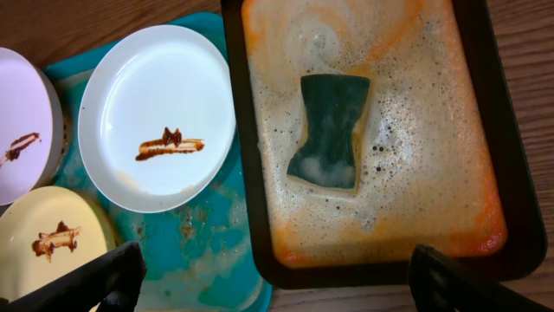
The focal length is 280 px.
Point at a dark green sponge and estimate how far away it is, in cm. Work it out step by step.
Location: (322, 164)
Edges: (320, 185), (335, 74)
Span in the image = sqrt((335 - 320)**2 + (185 - 74)**2) = 112 px
Actual span ~ 8.6 cm
Distance from the camera = focal length * actual span / span in the image = 280 * 8.6 / 112 = 21.5 cm
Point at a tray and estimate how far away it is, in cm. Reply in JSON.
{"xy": [512, 263], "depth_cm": 17.5}
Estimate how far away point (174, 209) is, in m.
0.284
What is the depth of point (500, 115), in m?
0.183
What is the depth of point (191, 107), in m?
0.285
